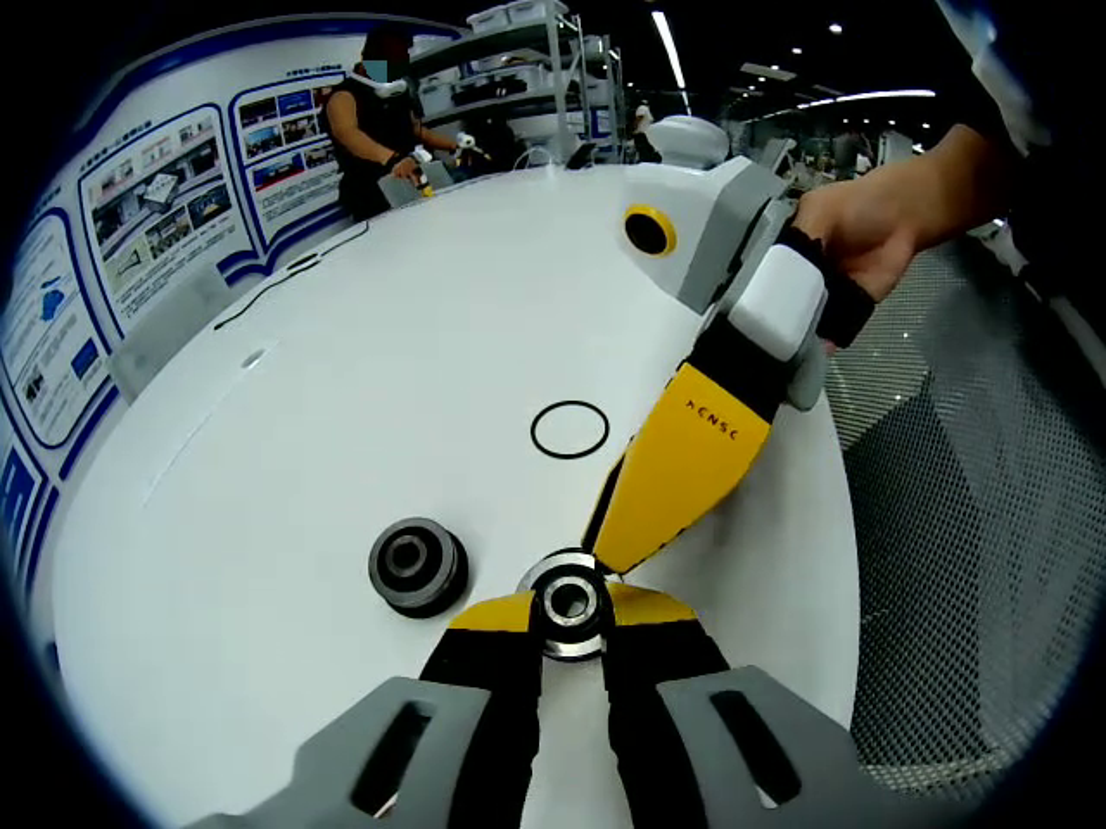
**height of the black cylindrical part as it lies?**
2.2 centimetres

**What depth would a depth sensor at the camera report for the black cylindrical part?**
13.1 centimetres

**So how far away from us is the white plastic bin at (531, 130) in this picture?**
251.9 centimetres

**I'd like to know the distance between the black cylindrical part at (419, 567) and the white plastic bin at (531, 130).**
362.1 centimetres

